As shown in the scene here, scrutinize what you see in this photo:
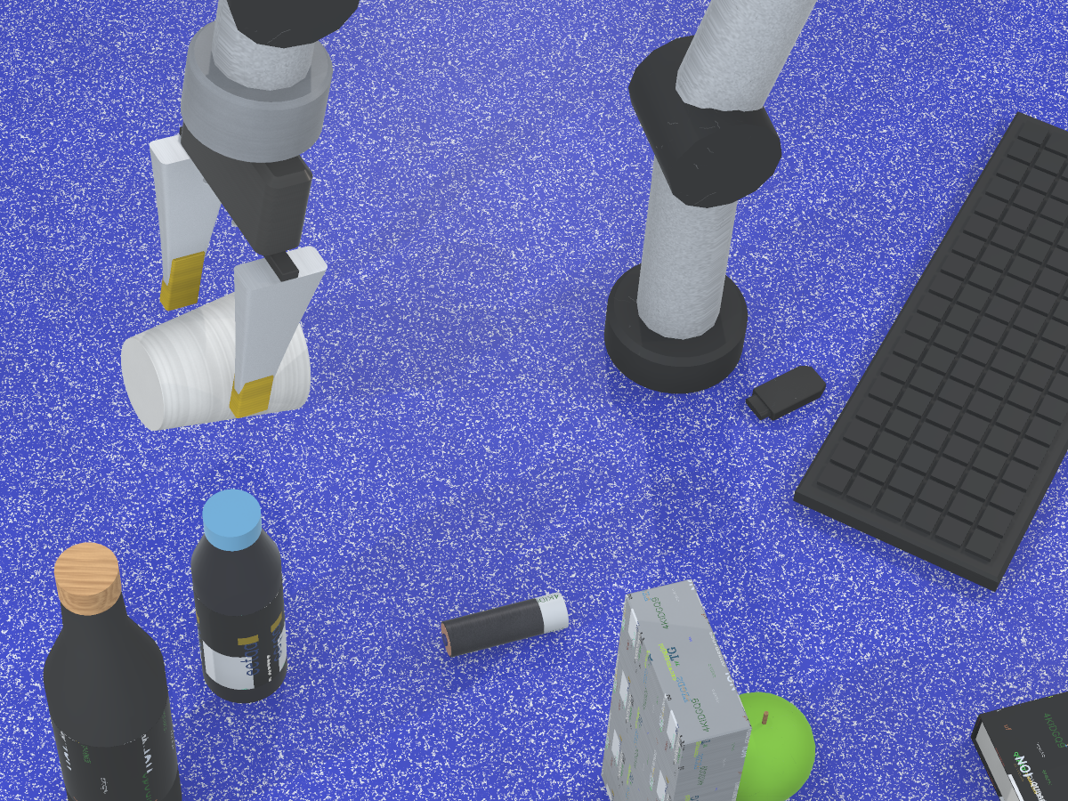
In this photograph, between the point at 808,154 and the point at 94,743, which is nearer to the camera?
the point at 94,743

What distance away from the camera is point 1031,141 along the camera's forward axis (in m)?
1.693

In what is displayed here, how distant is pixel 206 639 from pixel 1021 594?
1.556ft

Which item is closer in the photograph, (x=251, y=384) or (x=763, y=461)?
(x=251, y=384)

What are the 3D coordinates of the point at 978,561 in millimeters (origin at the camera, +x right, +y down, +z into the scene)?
(259, 93, 1492)

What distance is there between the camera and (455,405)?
5.119 ft

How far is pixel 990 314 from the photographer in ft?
5.251

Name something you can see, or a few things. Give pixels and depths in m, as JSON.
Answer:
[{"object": "cup", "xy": [201, 369], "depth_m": 1.438}, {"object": "bottle", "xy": [107, 689], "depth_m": 1.249}]

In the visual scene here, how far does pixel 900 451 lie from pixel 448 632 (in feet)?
0.986

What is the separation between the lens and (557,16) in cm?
176.6

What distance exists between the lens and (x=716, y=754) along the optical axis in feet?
4.045

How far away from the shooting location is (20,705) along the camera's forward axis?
4.664ft

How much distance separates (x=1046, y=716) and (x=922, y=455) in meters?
0.190

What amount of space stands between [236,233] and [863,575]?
17.98 inches

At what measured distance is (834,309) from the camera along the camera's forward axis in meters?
1.620

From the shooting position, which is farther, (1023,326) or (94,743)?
(1023,326)

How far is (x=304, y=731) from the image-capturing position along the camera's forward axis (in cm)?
142.0

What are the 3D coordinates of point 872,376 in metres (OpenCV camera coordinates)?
(0.207, -0.014, 1.570)
